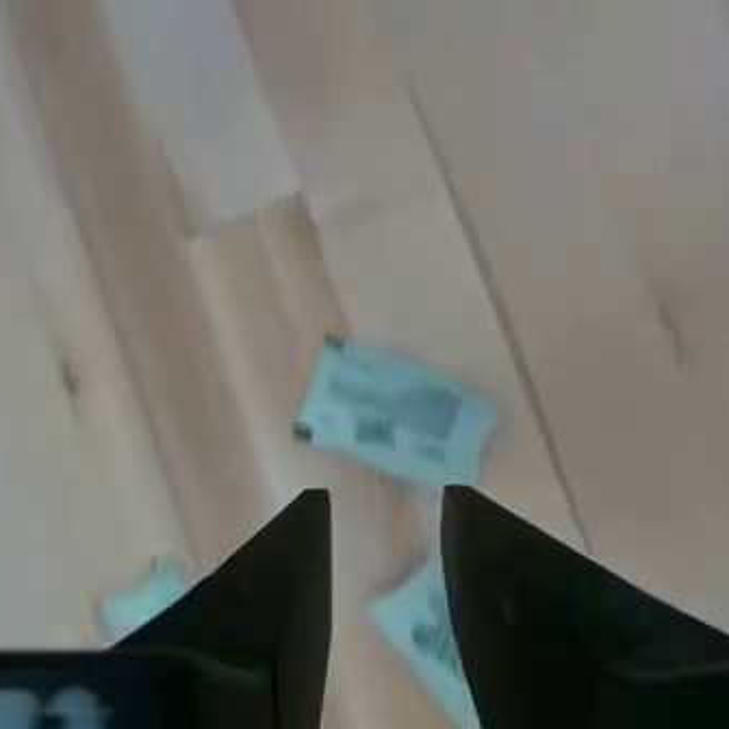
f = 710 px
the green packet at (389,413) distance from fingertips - 112 mm
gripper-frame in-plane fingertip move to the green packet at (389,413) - right: 8 mm; down: 25 mm
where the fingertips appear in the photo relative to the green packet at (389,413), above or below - below
